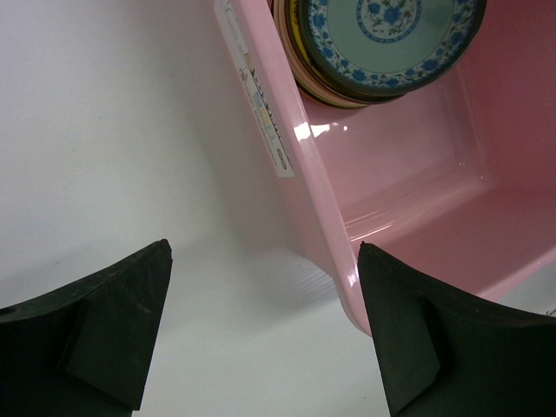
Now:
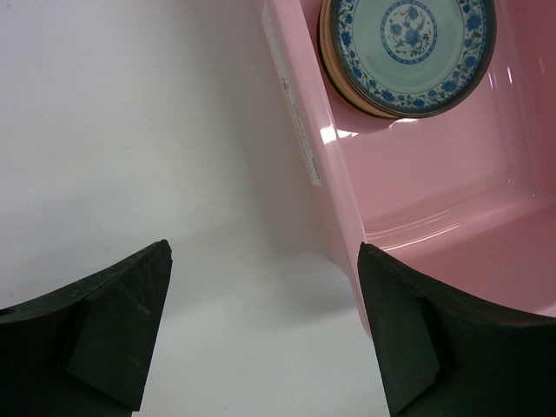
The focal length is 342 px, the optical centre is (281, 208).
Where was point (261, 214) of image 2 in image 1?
[226, 211]
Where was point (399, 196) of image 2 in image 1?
[362, 185]
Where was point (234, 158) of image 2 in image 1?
[194, 154]
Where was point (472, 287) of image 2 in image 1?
[439, 268]
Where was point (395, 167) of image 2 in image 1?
[357, 156]
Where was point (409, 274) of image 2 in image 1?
on the gripper
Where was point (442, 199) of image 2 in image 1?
[403, 185]
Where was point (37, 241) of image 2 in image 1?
out of view
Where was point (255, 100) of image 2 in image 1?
[212, 91]
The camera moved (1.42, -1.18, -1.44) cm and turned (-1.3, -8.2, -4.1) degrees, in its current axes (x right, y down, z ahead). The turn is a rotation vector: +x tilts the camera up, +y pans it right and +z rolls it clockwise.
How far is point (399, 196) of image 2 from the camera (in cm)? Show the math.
Match in image 1: (362, 185)
Lens distortion: small
Without the rotation = (362, 185) rotated by (1.3, 8.2, 4.1) degrees = (418, 184)
Shift in x = 418 - 399 = 19 px
Pixels from centre = 418 - 281 = 137 px
Depth = (focal length · move right - pixels from centre · move ahead) / shift = (342 · 1.42 - 137 · (-1.44)) / 19 = (485.64 - (-197.28)) / 19 = 682.92 / 19 = 35.9 cm
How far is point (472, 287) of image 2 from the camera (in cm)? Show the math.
Match in image 1: (439, 268)
Lens distortion: small
Without the rotation = (439, 268) rotated by (1.3, 8.2, 4.1) degrees = (497, 278)
Shift in x = 497 - 472 = 25 px
Pixels from centre = 497 - 281 = 216 px
Depth = (focal length · move right - pixels from centre · move ahead) / shift = (342 · 1.42 - 216 · (-1.44)) / 25 = (485.64 - (-311.04)) / 25 = 796.68 / 25 = 31.9 cm
